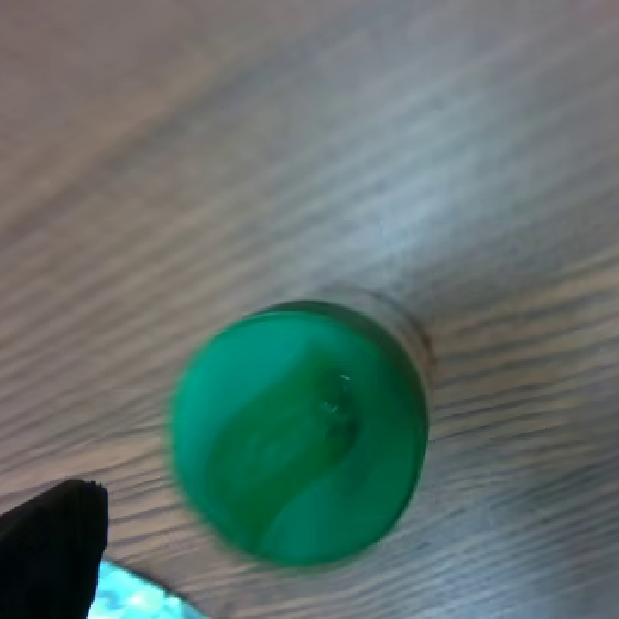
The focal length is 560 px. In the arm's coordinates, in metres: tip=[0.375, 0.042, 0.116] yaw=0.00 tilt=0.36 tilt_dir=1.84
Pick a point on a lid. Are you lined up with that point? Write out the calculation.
Lid: pixel (298, 429)
Where the gripper would land: (390, 446)
Gap right in the picture ≈ -0.021 m
Gap up in the picture ≈ 0.004 m
Picture right, in the arm's axes = (cos(yaw), sin(yaw)) = (cos(0.00), sin(0.00)) = (1.000, 0.000)
Picture up, in the arm's axes = (-sin(yaw), cos(yaw)) = (0.000, 1.000)
Move = gap right · picture right + gap up · picture up = -0.021 · (1.000, 0.000) + 0.004 · (0.000, 1.000) = (-0.021, 0.004) m
New position = tip + move = (0.375, 0.042) + (-0.021, 0.004) = (0.354, 0.046) m
Distance to move = √((-0.021)² + 0.004²) = 0.021 m
Lined up (within 0.02 m)? 0.021 ≥ 0.02, so no
